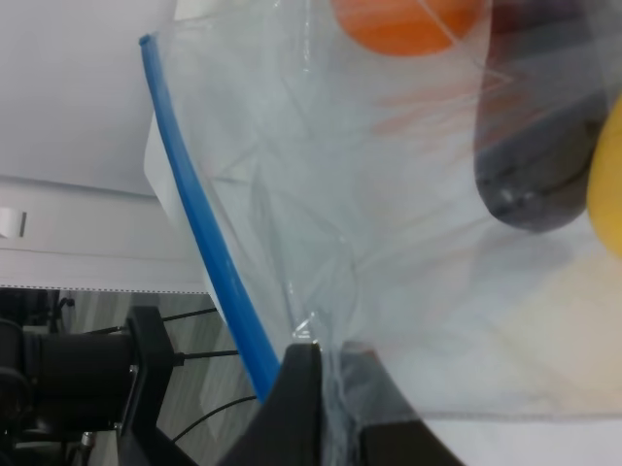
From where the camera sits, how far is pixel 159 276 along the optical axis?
5.449 feet

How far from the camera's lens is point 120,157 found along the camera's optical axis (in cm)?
94.6

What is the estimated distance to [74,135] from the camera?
897 millimetres

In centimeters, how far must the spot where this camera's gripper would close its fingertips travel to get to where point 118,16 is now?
75.4

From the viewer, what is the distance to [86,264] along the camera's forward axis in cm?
155.3

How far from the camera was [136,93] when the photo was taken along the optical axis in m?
0.857

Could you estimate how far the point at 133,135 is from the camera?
35.99 inches

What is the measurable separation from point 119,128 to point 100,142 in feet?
0.134

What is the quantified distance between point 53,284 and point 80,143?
2.599ft

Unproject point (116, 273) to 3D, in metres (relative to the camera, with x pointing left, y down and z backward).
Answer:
(0.531, 0.107, -1.605)

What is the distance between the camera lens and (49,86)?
82.1 centimetres

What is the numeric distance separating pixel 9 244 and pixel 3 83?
75.2cm

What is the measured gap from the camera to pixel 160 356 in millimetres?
567

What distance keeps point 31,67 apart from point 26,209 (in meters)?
0.663

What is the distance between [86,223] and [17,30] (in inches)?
29.73

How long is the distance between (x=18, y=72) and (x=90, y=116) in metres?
0.113

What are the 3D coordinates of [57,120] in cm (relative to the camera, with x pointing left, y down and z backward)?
(37.2, -16.4, -87.0)

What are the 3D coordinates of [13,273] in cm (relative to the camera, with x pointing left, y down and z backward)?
(76.1, 10.1, -151.7)

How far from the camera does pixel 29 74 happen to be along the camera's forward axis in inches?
31.46

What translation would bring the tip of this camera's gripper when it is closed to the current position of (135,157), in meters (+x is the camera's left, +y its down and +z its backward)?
(0.286, -0.151, -0.831)
